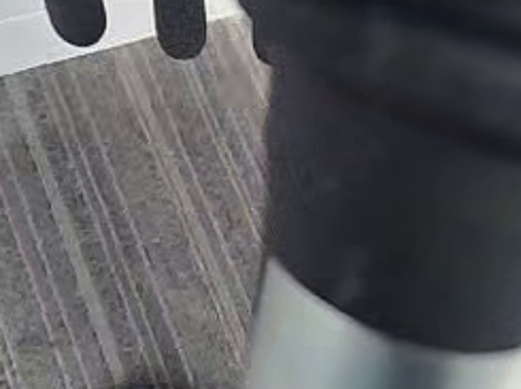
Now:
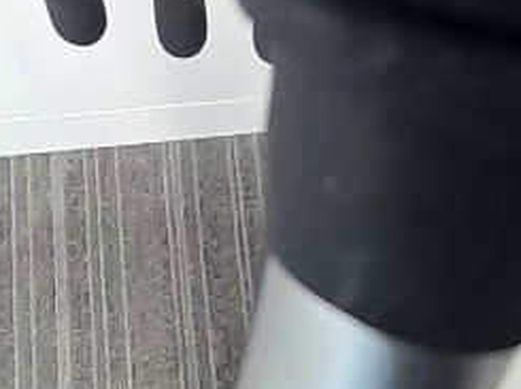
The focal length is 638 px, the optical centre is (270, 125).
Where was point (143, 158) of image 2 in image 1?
[97, 66]
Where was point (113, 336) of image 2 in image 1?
[119, 228]
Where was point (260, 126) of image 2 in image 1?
hidden
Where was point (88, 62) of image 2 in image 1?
out of view
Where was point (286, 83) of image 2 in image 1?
on the gripper
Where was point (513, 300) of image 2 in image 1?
on the gripper
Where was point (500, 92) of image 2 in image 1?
on the gripper
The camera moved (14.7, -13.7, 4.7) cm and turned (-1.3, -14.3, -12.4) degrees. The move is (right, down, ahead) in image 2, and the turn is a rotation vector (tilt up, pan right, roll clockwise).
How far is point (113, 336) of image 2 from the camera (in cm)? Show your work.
Same point in image 1: (119, 228)
Lens distortion: small
Corrected for the turn = (119, 228) rotated by (1.3, 14.3, 12.4) degrees = (264, 194)
Parallax in x = 264 - 113 = 151 px
Pixels from centre = 264 - 270 = -6 px
Depth = (focal length * move right - pixels from centre * move ahead) / parallax = (638 * 14.7 - (-6) * 4.7) / 151 = (9378.6 - (-28.2)) / 151 = 9406.8 / 151 = 62.3 cm
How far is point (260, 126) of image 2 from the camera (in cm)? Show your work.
Same point in image 1: hidden, so can't triangulate
Depth by eye: about 65.3 cm
